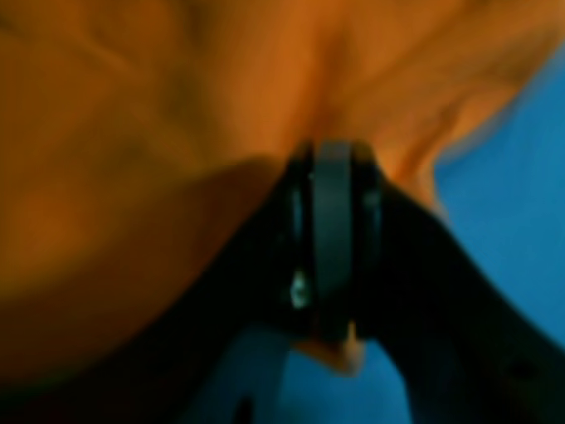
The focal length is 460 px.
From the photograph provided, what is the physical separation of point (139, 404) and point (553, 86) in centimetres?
17.2

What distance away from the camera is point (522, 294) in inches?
6.28

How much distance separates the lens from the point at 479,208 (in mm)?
163

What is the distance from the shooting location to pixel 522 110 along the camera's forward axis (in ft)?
0.527

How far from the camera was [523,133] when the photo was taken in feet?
0.526

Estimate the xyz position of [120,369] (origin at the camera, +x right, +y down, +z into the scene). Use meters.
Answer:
(-0.020, 0.020, 0.061)

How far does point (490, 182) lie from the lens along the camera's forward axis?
0.534 ft

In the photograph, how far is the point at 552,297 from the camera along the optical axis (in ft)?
0.516

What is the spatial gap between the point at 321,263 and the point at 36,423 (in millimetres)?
56

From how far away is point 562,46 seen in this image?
0.508 ft

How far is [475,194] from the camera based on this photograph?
0.164 m

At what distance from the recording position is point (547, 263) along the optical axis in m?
0.158

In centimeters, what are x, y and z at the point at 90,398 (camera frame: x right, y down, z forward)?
(-2.2, 2.1, 5.6)

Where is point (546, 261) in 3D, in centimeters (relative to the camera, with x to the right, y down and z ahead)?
(9.8, 1.9, 15.8)
